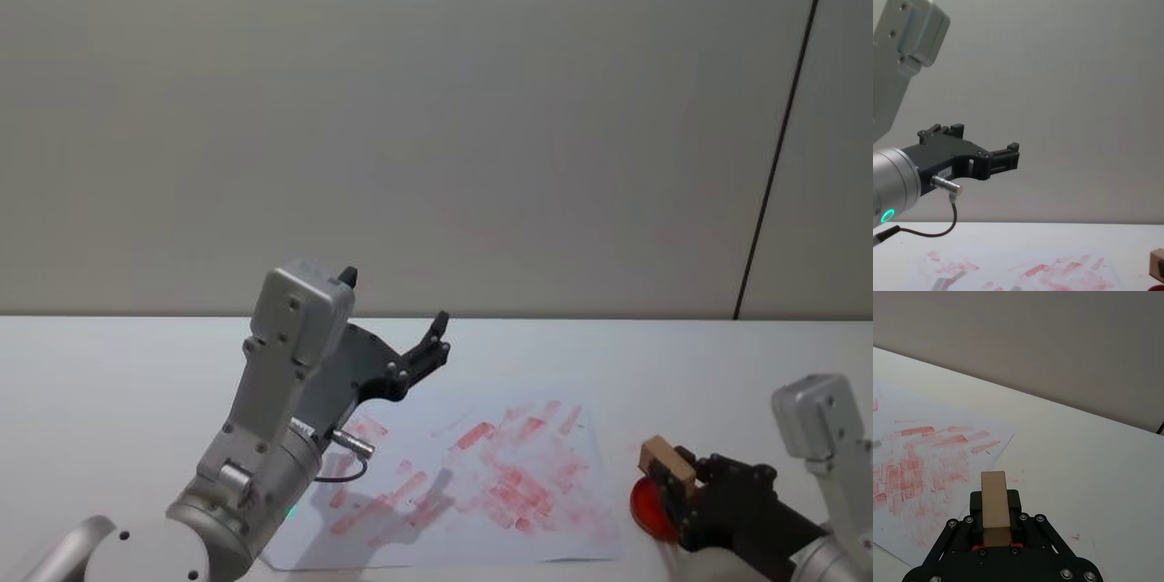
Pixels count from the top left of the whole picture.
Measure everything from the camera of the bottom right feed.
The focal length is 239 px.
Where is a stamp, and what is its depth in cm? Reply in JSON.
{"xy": [995, 508], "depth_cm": 15.1}
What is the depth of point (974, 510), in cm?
15.1
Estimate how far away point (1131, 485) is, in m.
0.262
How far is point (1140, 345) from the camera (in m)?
0.304
